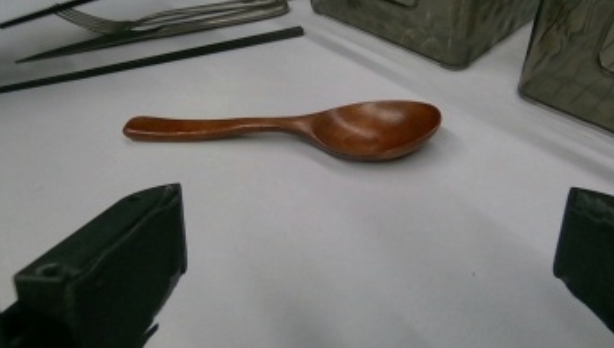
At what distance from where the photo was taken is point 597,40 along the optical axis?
16.4cm

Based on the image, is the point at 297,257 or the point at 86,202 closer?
the point at 297,257

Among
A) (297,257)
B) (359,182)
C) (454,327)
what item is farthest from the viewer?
(359,182)

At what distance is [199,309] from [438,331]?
3.64 inches

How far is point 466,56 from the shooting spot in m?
0.230

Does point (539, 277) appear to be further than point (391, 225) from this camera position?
No

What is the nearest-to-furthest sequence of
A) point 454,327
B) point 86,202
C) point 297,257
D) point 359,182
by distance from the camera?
point 454,327
point 297,257
point 359,182
point 86,202

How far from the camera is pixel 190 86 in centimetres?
27.2

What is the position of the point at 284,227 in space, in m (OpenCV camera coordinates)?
(-0.010, 0.024, 0.178)

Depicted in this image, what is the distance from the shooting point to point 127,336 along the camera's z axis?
68 millimetres

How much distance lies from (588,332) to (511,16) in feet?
0.643

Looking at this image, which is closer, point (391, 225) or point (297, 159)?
point (391, 225)

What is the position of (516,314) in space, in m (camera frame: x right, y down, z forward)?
(0.074, 0.050, 0.134)

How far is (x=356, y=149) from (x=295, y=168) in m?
0.033

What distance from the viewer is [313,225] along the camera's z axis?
0.176 metres

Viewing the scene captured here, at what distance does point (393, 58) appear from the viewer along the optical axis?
0.254 meters

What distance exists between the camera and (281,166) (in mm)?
204

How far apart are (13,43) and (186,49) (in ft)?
0.616

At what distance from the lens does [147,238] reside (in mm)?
71

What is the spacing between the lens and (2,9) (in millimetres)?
434

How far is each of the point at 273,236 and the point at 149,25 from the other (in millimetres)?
267

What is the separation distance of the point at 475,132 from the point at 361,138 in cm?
6.0

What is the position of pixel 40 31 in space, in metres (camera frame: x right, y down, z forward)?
(-0.253, -0.136, 0.380)
